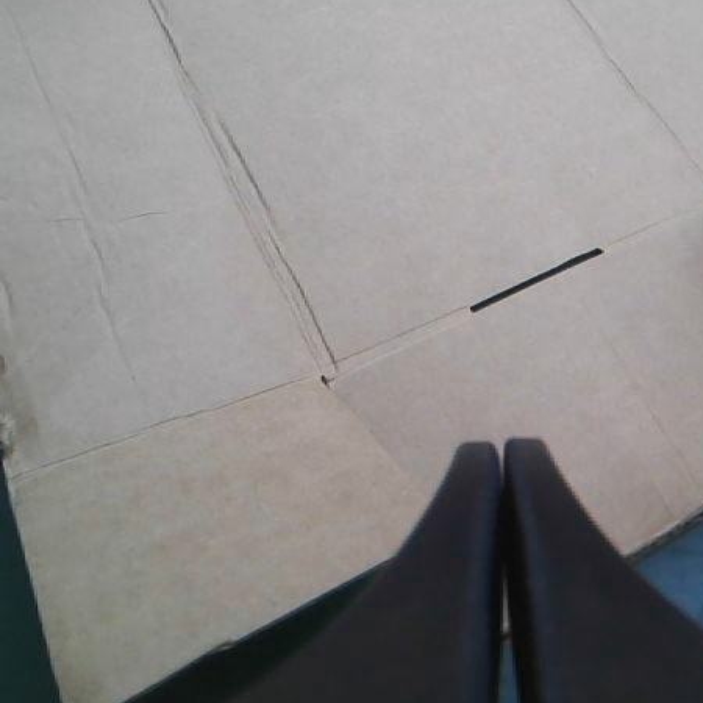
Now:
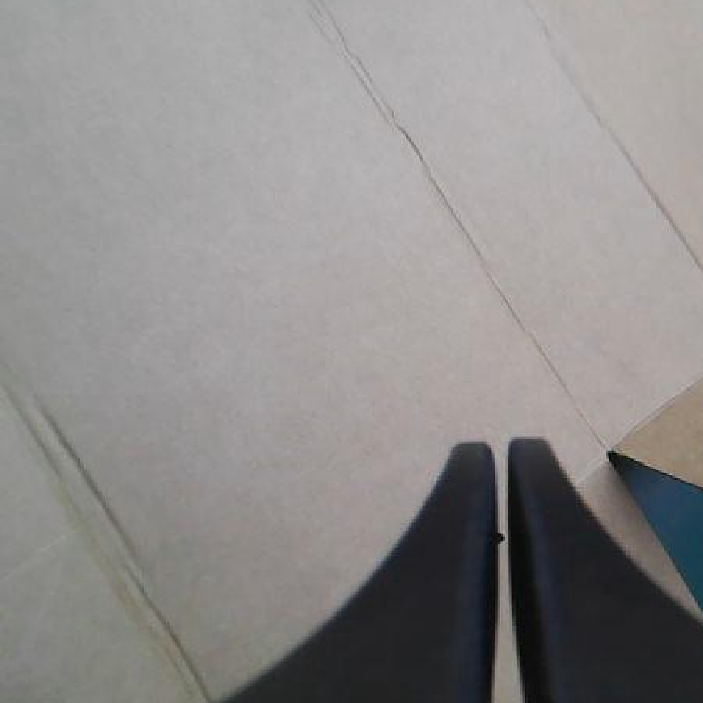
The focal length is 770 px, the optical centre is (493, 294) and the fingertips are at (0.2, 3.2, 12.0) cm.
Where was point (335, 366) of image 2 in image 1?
[452, 111]
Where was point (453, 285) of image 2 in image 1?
[568, 57]
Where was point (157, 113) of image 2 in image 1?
out of view
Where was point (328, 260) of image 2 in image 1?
[454, 35]
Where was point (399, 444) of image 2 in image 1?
[508, 173]
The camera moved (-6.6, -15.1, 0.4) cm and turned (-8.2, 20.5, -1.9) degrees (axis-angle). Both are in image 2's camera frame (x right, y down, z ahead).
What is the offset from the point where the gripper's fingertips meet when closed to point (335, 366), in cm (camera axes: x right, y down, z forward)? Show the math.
In image 1: (452, 111)
Lens distortion: small
Without the rotation = (452, 111) rotated by (8.2, -20.5, 1.9) degrees = (157, -41)
Parallax in y = -41 − 366 = -407 px
Pixels from centre = -41 − 294 = -335 px
Depth = (focal length × move down − pixels from centre × move ahead) ÷ parallax = (770 × (-15.1) − (-335) × 0.4) ÷ (-407) = (-11627 − (-134)) ÷ (-407) = -11493 ÷ (-407) = 28.2 cm
Right of the camera = (x − centre x) × depth ÷ focal length = (335 − 493) × 28.2 ÷ 770 = -5.8 cm
Down from the camera = (y − centre y) × depth ÷ focal length = (366 − 294) × 28.2 ÷ 770 = 2.6 cm
Offset = (right, down, depth) − fingertips = (-5.8, 2.6, 28.2) − (0.2, 3.2, 12.0) = (-6.0, -0.6, 16.2) cm
Between the fingers? no
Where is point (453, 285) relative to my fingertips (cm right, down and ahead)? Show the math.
In image 1: (568, 57)
Lens distortion: small
Without the rotation = (568, 57) rotated by (8.2, -20.5, 1.9) degrees = (294, -82)
Parallax in y = -82 − 285 = -367 px
Pixels from centre = -82 − 294 = -376 px
Depth = (focal length × move down − pixels from centre × move ahead) ÷ parallax = (770 × (-15.1) − (-376) × 0.4) ÷ (-367) = (-11627 − (-150.4)) ÷ (-367) = -11476.6 ÷ (-367) = 31.3 cm
Right of the camera = (x − centre x) × depth ÷ focal length = (453 − 493) × 31.3 ÷ 770 = -1.6 cm
Down from the camera = (y − centre y) × depth ÷ focal length = (285 − 294) × 31.3 ÷ 770 = -0.4 cm
Offset = (right, down, depth) − fingertips = (-1.6, -0.4, 31.3) − (0.2, 3.2, 12.0) = (-1.8, -3.6, 19.3) cm
Between the fingers? no
